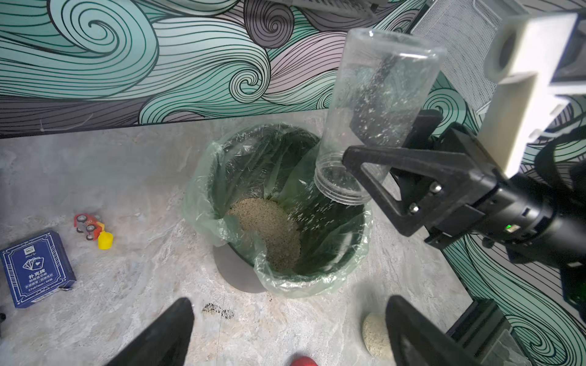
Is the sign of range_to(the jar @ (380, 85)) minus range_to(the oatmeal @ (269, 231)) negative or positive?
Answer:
Negative
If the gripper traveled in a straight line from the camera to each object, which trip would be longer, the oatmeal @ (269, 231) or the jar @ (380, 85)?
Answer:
The oatmeal
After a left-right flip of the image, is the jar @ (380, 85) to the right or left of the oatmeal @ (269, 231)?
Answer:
Left
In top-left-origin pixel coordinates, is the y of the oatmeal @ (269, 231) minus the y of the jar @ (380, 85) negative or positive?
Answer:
Positive
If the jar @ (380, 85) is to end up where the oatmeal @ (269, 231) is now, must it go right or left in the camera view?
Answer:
Left
